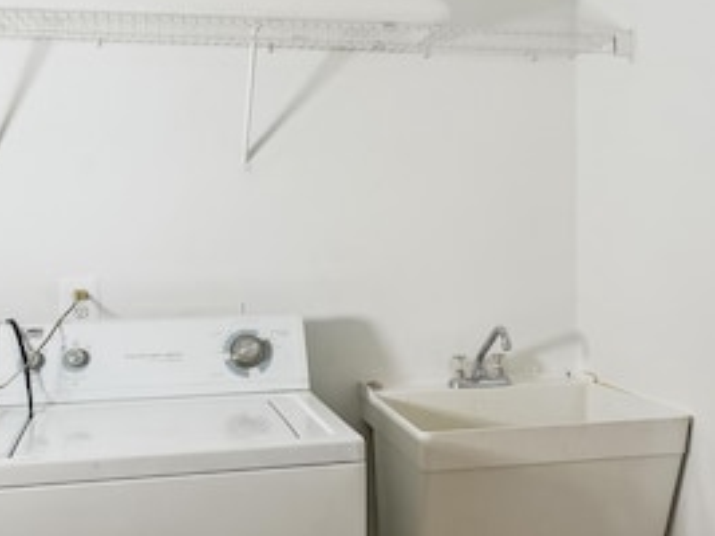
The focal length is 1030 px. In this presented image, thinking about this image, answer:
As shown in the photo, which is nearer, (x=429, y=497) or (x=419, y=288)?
(x=429, y=497)

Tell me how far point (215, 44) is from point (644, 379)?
1.26 meters

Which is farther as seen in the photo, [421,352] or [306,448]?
[421,352]

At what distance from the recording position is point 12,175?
2403 millimetres

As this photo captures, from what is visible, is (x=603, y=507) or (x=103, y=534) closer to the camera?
(x=103, y=534)

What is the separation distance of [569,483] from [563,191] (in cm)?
85

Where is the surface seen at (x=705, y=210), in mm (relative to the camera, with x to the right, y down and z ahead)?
(694, -115, 2007)

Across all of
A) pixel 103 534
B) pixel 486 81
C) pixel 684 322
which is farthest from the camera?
pixel 486 81

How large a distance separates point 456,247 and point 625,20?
2.29 ft

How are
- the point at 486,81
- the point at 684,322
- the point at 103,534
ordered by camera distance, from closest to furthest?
the point at 103,534, the point at 684,322, the point at 486,81

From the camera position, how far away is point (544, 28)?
2607mm

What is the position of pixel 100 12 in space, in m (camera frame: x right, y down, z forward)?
(-0.55, -0.55, 2.21)

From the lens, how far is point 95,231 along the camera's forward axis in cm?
244

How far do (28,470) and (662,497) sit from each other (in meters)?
1.25

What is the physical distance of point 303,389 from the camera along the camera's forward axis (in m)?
2.36

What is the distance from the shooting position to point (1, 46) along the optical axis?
7.81 feet

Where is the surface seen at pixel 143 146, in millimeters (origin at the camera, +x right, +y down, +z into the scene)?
(-500, -289, 2449)

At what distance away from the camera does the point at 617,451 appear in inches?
82.4

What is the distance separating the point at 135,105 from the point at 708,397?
4.71 feet

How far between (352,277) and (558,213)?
57 centimetres

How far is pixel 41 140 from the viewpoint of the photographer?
7.91 ft

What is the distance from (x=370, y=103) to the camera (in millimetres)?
2539

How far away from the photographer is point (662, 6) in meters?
2.16
